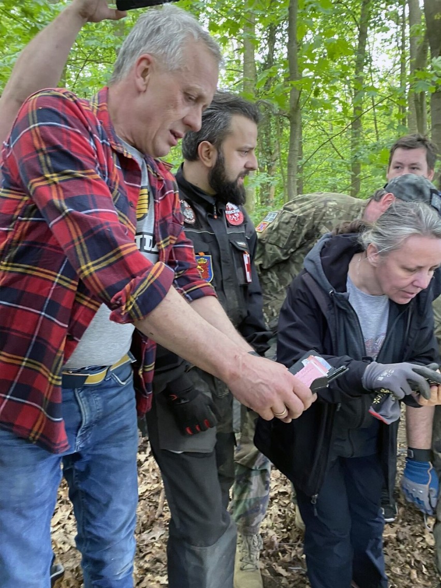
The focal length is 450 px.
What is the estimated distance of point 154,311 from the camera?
1228 mm

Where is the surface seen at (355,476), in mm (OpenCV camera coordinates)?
(756, 1023, 2525)

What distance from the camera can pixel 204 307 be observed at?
72.5 inches

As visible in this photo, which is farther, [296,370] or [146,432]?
[146,432]

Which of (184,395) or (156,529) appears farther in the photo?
(156,529)

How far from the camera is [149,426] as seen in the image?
224 cm

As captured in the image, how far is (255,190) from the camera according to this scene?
11656 millimetres

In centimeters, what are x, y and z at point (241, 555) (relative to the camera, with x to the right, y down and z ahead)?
(14, 171, 294)

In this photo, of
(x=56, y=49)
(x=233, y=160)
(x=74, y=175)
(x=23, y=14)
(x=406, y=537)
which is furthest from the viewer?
(x=23, y=14)

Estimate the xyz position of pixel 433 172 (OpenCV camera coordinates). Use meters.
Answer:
(1.84, -1.05, 3.88)

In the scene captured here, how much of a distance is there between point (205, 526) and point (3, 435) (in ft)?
3.57

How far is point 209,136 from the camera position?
8.45ft

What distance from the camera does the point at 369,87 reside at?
5.32 m

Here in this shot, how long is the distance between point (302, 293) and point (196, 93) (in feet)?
3.83

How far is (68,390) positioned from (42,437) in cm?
20

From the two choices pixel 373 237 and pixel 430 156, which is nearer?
pixel 373 237

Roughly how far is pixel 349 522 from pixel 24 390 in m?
1.89

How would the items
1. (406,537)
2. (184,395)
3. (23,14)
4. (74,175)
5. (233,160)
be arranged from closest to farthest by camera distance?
(74,175) → (184,395) → (233,160) → (406,537) → (23,14)

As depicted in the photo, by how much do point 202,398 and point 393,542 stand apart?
209cm

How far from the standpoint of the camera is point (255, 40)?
6.01 meters

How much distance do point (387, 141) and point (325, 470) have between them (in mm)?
5958

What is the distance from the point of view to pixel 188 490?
2.11 m

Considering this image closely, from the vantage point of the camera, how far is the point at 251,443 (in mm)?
3186
